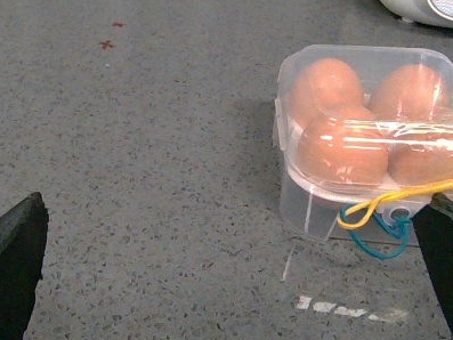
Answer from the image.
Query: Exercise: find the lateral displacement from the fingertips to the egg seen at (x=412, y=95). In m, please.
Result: The lateral move that lines the hand up with the egg seen at (x=412, y=95) is 0.11 m right.
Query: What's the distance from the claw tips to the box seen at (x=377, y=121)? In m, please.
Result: The gap from the gripper tips to the box is around 0.14 m.
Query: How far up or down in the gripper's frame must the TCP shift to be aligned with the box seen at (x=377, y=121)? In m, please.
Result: The up/down move of the end effector in its own frame that lines it up with the box seen at (x=377, y=121) is 0.04 m down.
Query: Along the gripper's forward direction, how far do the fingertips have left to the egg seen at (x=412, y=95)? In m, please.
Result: Projected onto the approach axis, the distance from the fingertips to the egg seen at (x=412, y=95) comes to 0.14 m.
